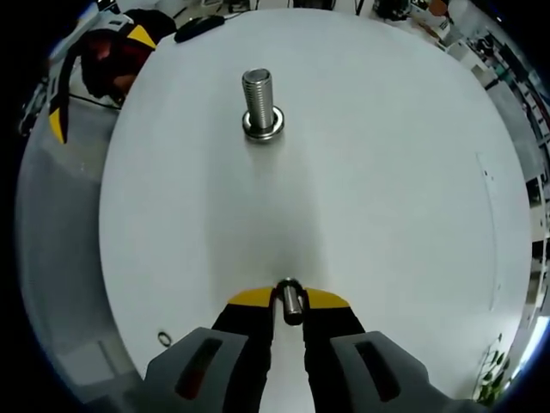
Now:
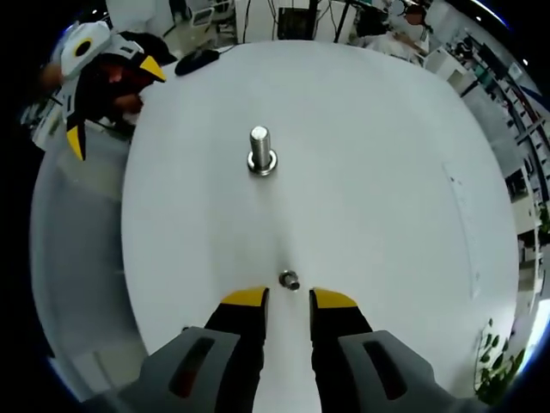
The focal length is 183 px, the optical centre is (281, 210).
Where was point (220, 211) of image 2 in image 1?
[206, 186]
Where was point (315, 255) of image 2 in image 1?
[330, 252]
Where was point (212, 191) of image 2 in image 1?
[199, 161]
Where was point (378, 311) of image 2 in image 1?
[399, 324]
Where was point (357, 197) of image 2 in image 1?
[386, 177]
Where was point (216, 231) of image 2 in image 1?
[199, 213]
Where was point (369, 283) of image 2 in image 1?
[394, 290]
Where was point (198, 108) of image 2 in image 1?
[194, 71]
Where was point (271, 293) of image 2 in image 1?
hidden
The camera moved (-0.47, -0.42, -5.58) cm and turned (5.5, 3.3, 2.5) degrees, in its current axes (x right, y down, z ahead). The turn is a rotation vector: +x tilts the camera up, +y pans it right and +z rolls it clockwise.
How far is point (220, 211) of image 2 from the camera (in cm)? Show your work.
Same point in image 1: (206, 186)
Lens distortion: small
Without the rotation = (206, 186) rotated by (-5.5, -3.3, -2.5) degrees = (193, 207)
Parallax in x = 193 - 220 = -27 px
Pixels from centre = 193 - 281 = -88 px
Depth = (focal length * move right - pixels from centre * move ahead) / parallax = (183 * (-0.47) - (-88) * (-5.58)) / (-27) = (-86.01 - 491.04) / (-27) = -577.05 / (-27) = 21.4 cm
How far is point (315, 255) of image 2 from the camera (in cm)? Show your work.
Same point in image 1: (330, 252)
Lens distortion: small
Without the rotation = (330, 252) rotated by (-5.5, -3.3, -2.5) degrees = (322, 268)
Parallax in y = 268 - 255 = 13 px
Pixels from centre = 268 - 210 = 58 px
Depth = (focal length * move down - pixels from centre * move ahead) / parallax = (183 * (-0.42) - 58 * (-5.58)) / 13 = (-76.86 - (-323.64)) / 13 = 246.78 / 13 = 19.0 cm
